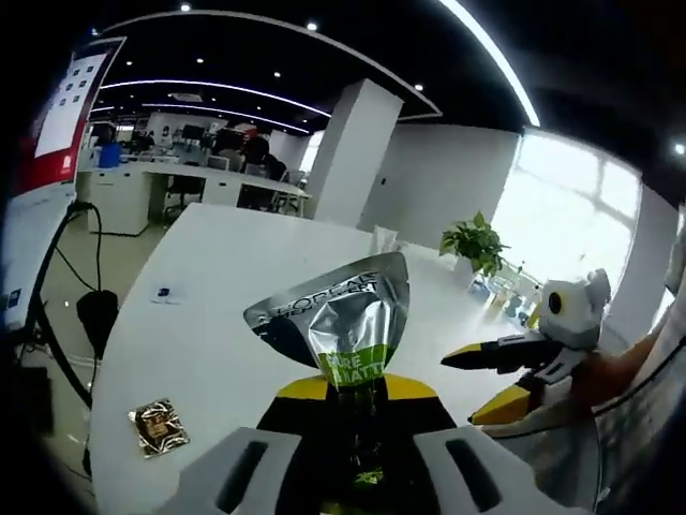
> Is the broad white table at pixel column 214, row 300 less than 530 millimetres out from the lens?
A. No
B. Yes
B
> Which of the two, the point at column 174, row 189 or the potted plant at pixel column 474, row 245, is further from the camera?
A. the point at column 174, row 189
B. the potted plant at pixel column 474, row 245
A
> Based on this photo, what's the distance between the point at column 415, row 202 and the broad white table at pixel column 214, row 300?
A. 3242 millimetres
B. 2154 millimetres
A
